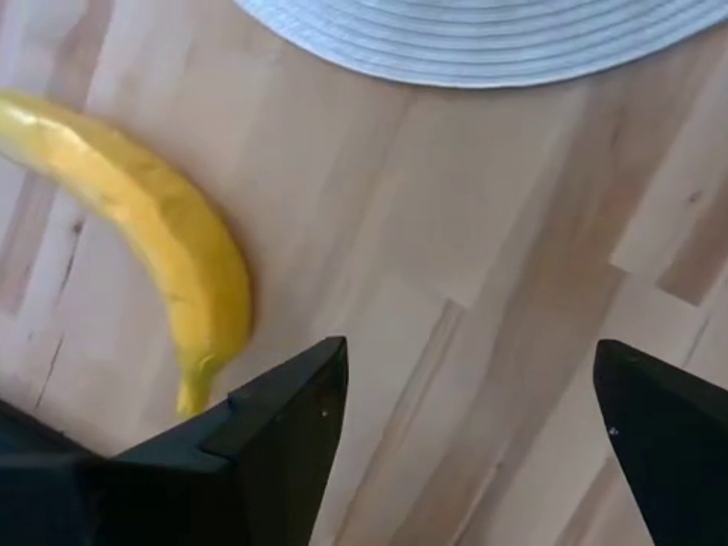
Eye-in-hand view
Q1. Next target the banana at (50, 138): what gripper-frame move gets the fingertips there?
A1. Left: 18.6 cm, up: 3.9 cm, forward: 13.1 cm.

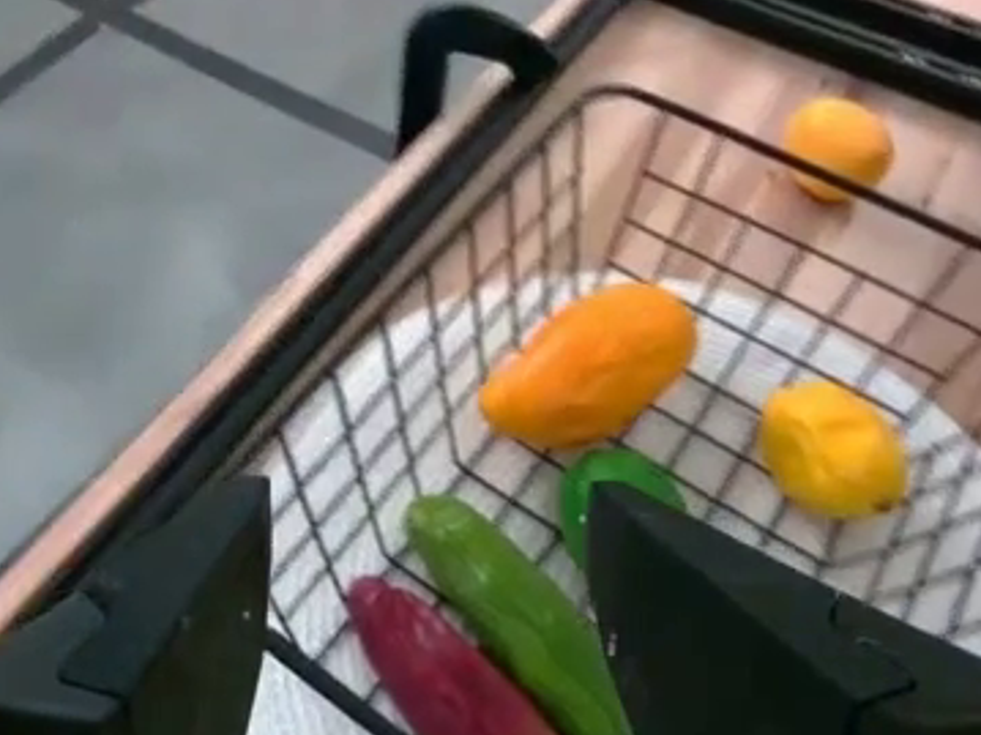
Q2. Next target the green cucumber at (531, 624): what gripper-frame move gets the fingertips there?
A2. Right: 5.4 cm, down: 15.5 cm, forward: 19.2 cm.

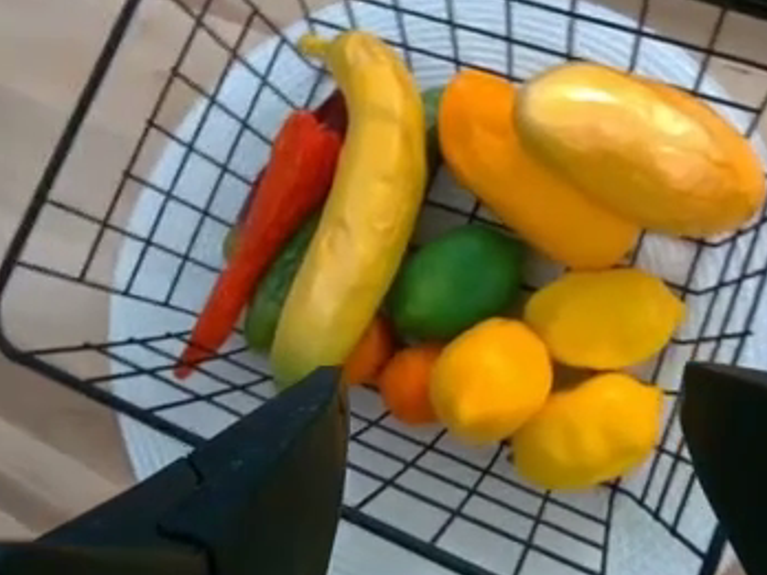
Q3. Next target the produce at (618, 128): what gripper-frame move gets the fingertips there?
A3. Right: 5.1 cm, up: 1.2 cm, forward: 17.1 cm.

